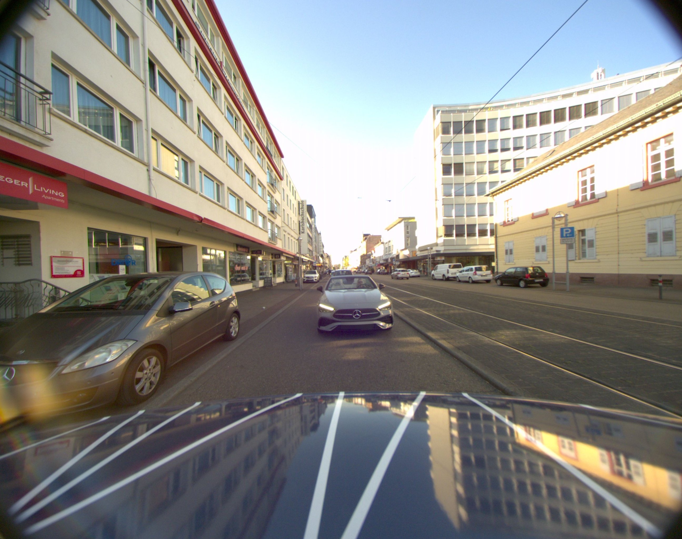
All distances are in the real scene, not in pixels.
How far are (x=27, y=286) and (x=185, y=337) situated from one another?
15.5 ft

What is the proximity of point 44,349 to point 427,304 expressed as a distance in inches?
397

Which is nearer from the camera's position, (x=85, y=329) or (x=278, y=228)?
(x=85, y=329)

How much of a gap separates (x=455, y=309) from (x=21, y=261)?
11819 millimetres

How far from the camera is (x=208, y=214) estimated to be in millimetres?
12371

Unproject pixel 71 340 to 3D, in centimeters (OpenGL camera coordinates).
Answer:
(-306, -77, -270)

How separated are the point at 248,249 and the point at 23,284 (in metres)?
12.6

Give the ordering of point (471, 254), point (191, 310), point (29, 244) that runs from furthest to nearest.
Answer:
point (471, 254) → point (29, 244) → point (191, 310)

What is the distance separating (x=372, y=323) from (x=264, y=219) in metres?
20.5

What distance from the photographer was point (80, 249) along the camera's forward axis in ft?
20.0

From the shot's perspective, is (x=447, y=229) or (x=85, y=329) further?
(x=447, y=229)

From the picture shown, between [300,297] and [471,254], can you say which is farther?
[471,254]

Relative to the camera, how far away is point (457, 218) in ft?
122

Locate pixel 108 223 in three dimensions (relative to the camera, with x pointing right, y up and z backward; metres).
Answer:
(-6.70, 1.39, -6.85)

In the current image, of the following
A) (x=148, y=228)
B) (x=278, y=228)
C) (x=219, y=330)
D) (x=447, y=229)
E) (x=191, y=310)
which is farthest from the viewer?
(x=447, y=229)

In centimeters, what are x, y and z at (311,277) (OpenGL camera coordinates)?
(-380, -71, -2997)

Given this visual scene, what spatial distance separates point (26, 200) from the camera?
398 centimetres

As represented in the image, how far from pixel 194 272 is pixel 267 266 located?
12043mm

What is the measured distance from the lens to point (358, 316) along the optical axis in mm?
5382

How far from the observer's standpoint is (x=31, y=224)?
200 inches

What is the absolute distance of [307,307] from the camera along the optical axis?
1092cm

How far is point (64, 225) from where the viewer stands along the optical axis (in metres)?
5.75

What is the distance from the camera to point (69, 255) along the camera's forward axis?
585cm
